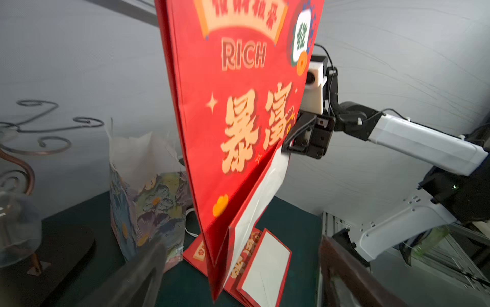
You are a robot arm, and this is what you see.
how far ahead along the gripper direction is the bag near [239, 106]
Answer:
0.035 meters in the pointing direction.
